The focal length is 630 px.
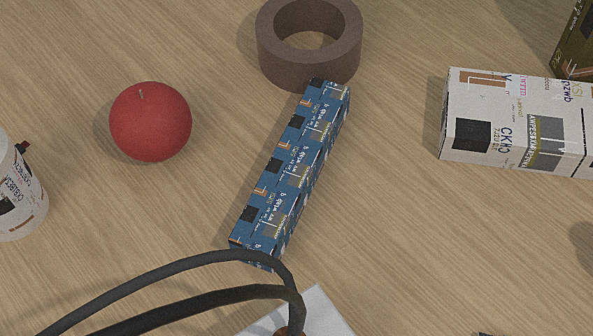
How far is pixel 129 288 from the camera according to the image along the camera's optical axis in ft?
1.095

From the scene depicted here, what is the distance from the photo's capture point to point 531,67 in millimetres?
679

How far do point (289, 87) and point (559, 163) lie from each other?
0.905 feet

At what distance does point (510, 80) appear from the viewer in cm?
61.9

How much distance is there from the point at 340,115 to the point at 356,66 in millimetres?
88

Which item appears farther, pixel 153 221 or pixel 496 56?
pixel 496 56

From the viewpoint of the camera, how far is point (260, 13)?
2.183ft

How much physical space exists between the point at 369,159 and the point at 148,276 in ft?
1.067

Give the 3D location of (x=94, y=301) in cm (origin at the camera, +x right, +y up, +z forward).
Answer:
(-10.6, -7.0, 32.9)

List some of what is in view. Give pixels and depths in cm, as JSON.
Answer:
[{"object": "box", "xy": [291, 171], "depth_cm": 56.5}]

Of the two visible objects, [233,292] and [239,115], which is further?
[239,115]

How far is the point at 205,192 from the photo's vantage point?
1.969 ft

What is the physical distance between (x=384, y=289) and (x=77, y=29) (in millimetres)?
462

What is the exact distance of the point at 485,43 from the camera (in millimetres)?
700

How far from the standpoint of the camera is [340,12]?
0.665 meters

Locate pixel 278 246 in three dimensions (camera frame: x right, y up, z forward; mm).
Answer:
(-15, -67, 535)

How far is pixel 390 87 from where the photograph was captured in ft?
2.192

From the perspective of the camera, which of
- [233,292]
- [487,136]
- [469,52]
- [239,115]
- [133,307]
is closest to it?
[233,292]
